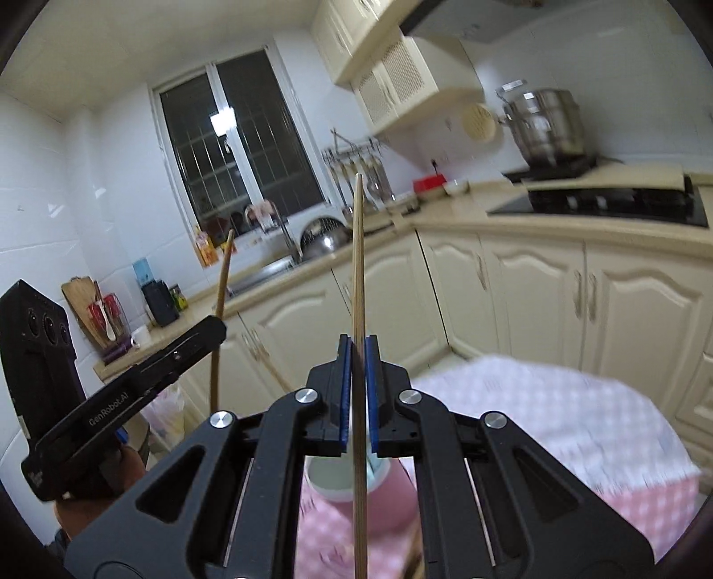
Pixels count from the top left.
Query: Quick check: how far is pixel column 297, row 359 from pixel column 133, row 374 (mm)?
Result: 1113 millimeters.
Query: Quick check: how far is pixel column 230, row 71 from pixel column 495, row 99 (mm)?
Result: 1655 millimeters.
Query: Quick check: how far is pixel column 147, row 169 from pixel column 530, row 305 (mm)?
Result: 2025 millimeters.
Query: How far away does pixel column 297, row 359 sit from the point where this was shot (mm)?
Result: 1137 millimeters.
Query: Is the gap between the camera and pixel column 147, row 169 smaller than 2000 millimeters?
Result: Yes.
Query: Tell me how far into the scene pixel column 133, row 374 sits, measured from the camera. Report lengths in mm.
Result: 86 millimeters.
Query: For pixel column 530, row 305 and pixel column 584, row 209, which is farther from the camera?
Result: Pixel column 530, row 305.
